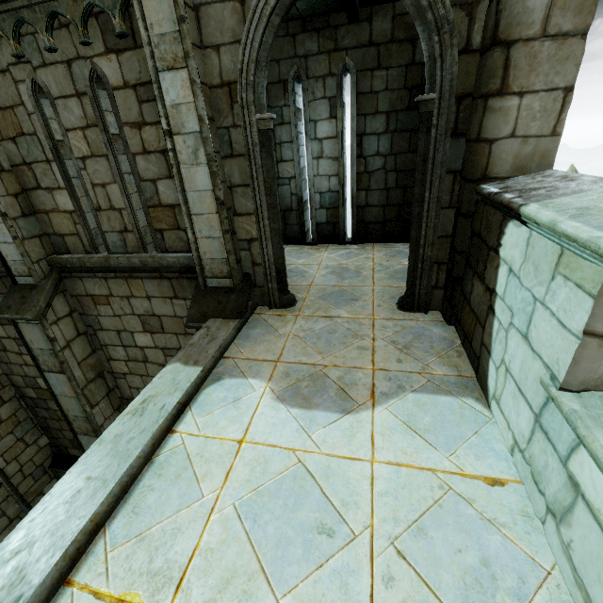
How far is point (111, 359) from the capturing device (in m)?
6.33

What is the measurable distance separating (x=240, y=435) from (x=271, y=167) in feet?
10.2

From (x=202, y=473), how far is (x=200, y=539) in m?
0.46

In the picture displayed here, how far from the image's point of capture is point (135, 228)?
15.8 feet

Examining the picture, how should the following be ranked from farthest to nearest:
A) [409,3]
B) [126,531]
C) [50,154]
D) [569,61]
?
[50,154] > [409,3] > [569,61] > [126,531]

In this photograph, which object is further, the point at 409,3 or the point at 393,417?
the point at 409,3

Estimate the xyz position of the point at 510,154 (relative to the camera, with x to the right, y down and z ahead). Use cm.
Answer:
(200, -140, 289)

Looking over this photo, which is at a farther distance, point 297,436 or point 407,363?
point 407,363

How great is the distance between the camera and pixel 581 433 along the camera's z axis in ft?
4.80

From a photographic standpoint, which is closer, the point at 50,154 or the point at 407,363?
the point at 407,363

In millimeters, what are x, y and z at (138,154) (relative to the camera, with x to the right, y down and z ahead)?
(-2285, -2073, 4238)

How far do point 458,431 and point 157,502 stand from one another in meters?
2.34

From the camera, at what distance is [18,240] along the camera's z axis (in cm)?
488

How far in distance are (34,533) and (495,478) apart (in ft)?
10.1

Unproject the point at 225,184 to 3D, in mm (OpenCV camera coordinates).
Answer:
(-985, -1523, 3914)

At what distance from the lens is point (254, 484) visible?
7.19ft

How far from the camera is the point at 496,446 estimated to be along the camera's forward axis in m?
2.31

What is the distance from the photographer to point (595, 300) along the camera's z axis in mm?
1426

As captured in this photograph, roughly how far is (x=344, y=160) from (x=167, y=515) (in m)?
6.64

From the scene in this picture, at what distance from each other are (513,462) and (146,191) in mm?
5269

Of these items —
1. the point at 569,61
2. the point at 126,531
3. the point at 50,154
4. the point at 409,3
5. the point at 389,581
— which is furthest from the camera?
the point at 50,154

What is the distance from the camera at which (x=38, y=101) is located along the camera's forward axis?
422 cm

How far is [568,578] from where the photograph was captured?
155 cm
